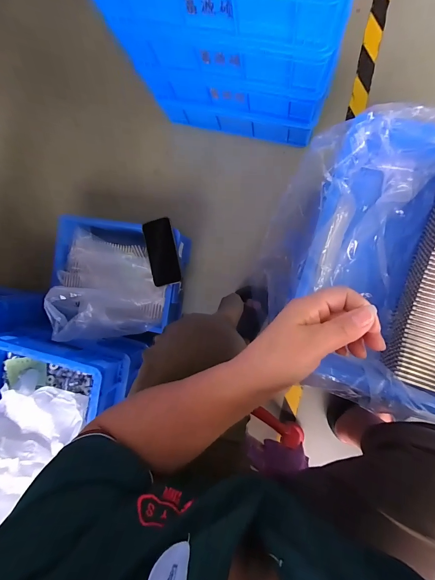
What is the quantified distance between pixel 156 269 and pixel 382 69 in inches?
35.20

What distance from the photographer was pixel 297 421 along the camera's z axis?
0.748m

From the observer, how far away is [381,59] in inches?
32.38

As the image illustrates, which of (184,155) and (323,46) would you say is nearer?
(323,46)

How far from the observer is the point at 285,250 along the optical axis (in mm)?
506

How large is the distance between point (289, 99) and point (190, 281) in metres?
0.593

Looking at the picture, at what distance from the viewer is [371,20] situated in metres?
0.697

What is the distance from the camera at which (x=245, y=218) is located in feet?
3.307

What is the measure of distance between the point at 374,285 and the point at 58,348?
63.0 centimetres

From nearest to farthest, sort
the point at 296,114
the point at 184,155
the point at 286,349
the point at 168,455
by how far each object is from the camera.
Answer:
the point at 286,349 → the point at 168,455 → the point at 296,114 → the point at 184,155

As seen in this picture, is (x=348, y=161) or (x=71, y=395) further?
(x=71, y=395)

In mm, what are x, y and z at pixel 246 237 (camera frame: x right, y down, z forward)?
(107, -192, 1026)

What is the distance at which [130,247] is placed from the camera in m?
0.746

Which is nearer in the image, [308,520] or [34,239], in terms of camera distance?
[308,520]

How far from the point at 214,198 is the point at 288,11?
575 mm

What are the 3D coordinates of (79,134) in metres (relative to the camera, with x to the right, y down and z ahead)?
(-0.615, -0.697, 1.253)

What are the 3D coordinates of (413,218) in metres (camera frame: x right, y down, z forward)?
(0.357, -0.131, 0.513)

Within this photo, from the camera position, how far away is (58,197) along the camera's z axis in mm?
1163

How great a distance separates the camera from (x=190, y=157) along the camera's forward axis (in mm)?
882

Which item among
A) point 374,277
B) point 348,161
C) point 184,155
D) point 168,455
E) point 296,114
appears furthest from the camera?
point 184,155

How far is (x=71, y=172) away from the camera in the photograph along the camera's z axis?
1.231 m

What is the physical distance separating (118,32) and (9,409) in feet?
2.373

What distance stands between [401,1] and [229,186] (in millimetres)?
642
